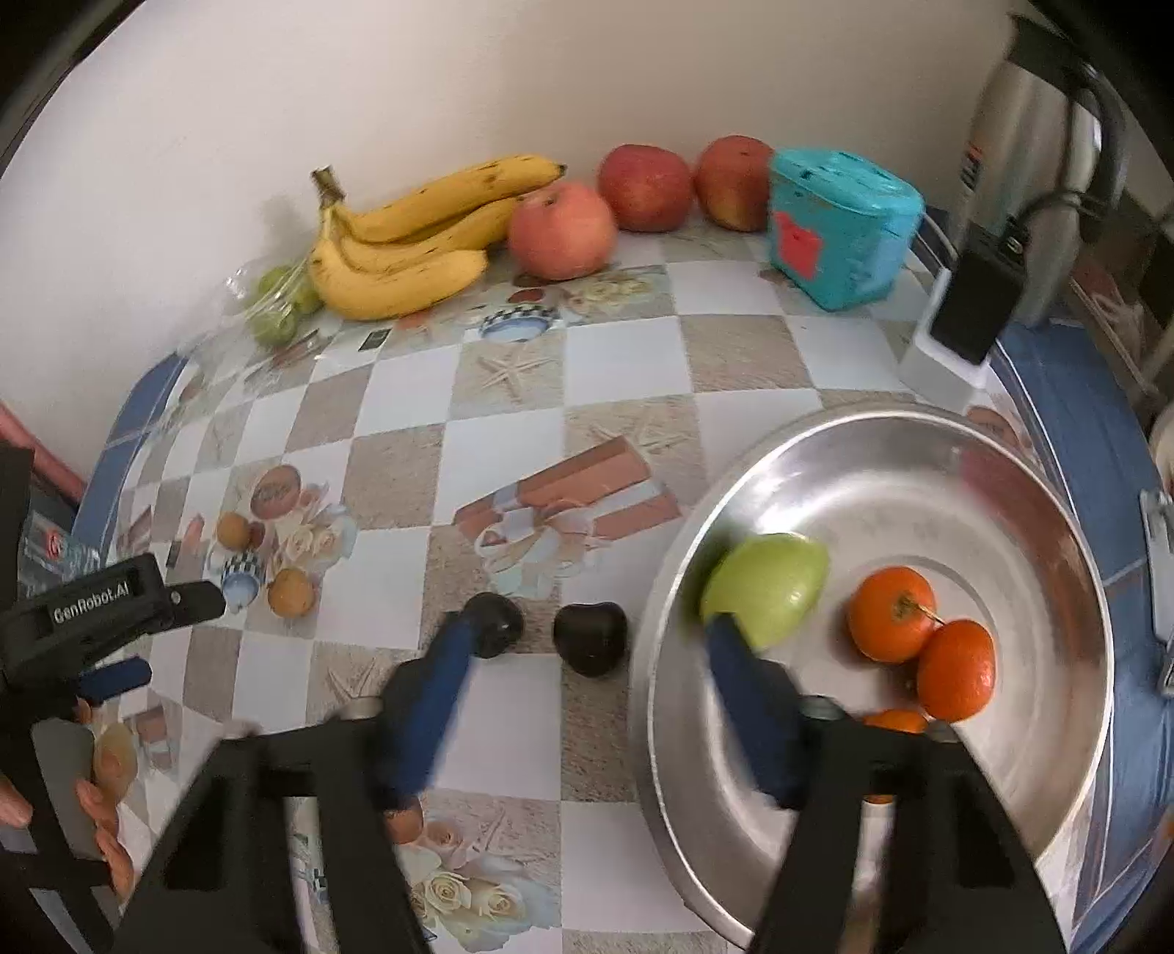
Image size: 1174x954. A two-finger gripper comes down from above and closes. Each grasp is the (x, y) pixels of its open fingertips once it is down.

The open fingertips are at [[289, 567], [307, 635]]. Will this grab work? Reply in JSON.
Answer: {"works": true}

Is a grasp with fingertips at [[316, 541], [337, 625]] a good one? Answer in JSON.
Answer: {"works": false, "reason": "slips"}

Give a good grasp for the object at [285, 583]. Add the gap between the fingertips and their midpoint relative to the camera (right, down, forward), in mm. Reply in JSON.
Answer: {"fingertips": [[285, 639], [313, 555]], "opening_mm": 50, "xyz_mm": [-154, 50, 204]}

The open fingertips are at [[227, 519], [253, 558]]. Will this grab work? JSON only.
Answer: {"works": true}

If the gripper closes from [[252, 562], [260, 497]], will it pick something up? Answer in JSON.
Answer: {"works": false, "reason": "slips"}

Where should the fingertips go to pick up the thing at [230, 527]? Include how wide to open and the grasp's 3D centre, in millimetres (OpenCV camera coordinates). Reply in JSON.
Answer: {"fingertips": [[227, 567], [254, 505]], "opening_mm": 46, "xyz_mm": [-228, 21, 233]}

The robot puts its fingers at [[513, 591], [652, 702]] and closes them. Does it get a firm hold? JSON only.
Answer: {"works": false, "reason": "blocked"}

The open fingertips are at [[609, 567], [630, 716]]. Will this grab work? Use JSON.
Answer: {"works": false, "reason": "blocked"}

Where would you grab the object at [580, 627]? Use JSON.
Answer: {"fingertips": [[582, 586], [582, 702]]}

